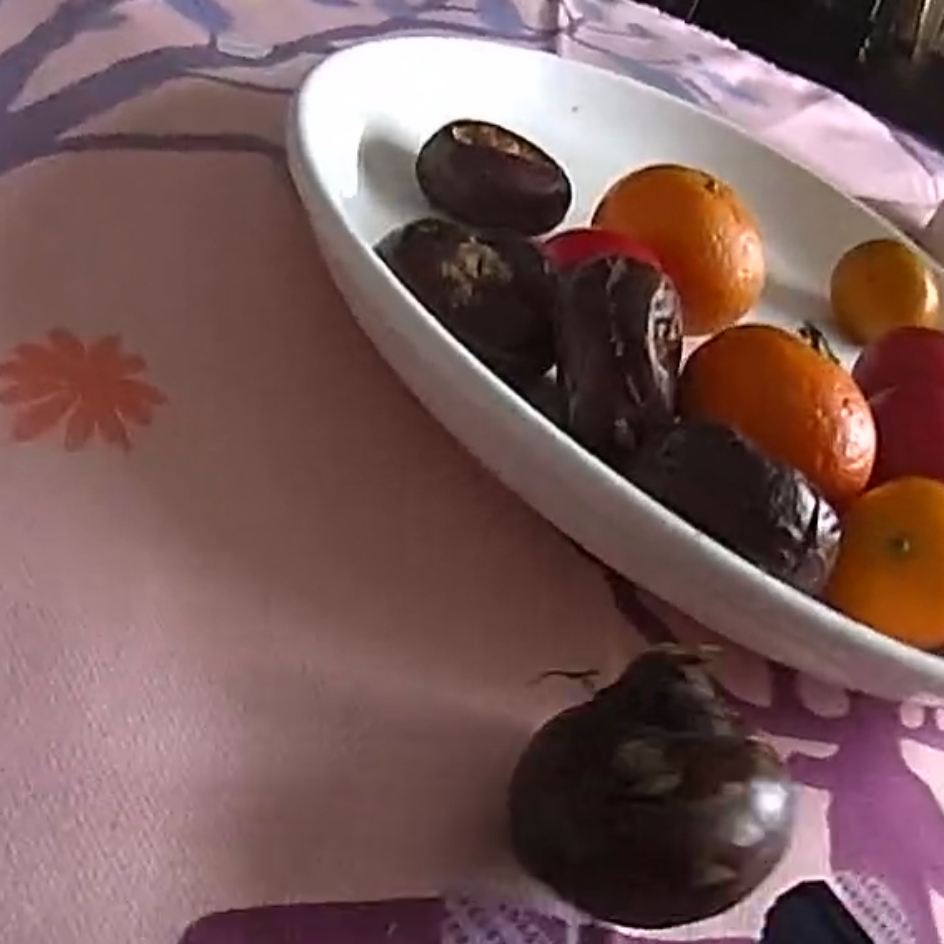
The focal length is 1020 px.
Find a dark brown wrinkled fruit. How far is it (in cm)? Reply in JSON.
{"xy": [652, 811], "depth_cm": 12.9}
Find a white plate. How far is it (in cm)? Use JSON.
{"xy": [366, 113], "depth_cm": 24.6}
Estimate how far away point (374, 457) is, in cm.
19.7
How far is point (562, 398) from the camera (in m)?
0.191
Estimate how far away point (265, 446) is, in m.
0.190
